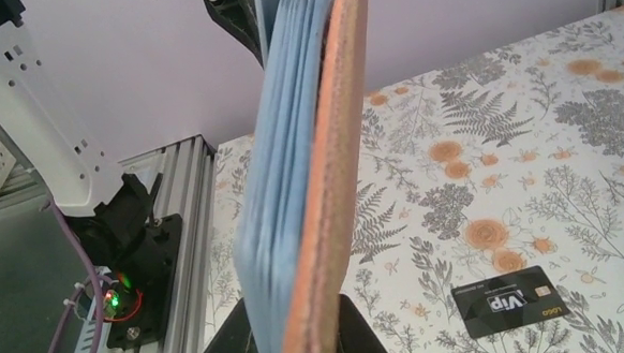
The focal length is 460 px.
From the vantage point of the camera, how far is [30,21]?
0.67 metres

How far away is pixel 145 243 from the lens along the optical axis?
0.54 metres

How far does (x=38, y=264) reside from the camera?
2.246 feet

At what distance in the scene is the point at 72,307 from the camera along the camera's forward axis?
58.2 centimetres

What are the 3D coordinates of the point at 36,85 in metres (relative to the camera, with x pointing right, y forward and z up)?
(-0.248, 0.398, 0.082)

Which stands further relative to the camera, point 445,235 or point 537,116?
point 537,116

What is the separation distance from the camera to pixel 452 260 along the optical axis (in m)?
0.48

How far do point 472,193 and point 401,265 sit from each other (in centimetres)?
12.3

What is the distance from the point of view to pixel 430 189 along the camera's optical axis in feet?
1.83

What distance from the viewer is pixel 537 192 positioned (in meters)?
0.51

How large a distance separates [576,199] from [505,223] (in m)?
0.08

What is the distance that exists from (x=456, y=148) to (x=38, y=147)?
0.48m

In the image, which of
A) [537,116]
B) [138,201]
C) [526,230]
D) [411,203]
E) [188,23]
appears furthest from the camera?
[188,23]

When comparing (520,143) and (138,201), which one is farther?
(520,143)

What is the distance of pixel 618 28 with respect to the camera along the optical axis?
0.68 m

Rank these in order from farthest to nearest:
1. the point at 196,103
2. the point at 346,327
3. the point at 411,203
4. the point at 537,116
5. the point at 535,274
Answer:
the point at 196,103
the point at 537,116
the point at 411,203
the point at 535,274
the point at 346,327

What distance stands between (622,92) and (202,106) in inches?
24.29

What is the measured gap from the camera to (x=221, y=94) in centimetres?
78.5

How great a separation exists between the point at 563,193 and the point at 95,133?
726 millimetres

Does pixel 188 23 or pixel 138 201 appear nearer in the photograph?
pixel 138 201

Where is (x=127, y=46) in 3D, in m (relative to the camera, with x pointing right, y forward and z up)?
(-0.296, 0.712, 0.207)

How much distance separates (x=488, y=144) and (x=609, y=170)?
0.432 feet

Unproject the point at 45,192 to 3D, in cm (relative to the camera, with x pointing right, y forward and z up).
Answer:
(-50.7, 85.0, -3.0)
